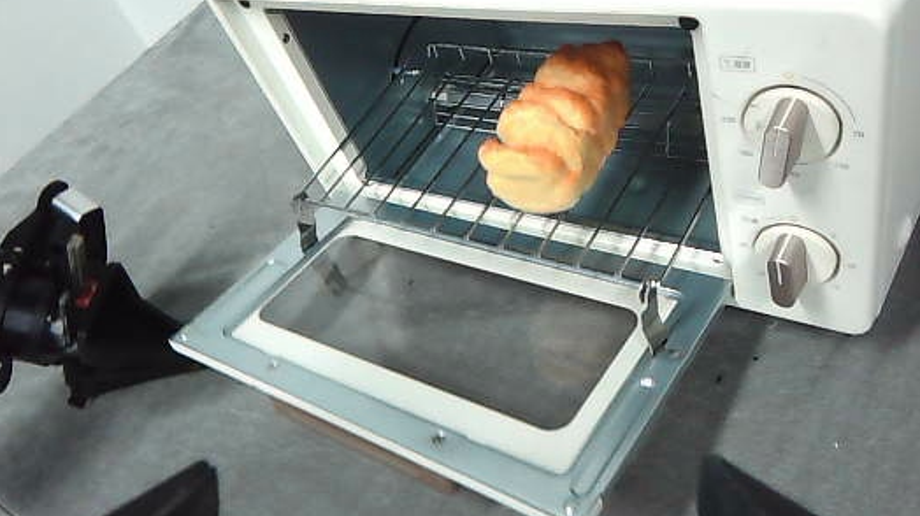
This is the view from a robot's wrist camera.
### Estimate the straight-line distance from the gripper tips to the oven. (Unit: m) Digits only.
0.360

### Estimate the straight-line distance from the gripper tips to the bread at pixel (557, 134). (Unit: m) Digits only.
0.302

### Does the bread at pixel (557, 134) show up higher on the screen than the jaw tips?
yes

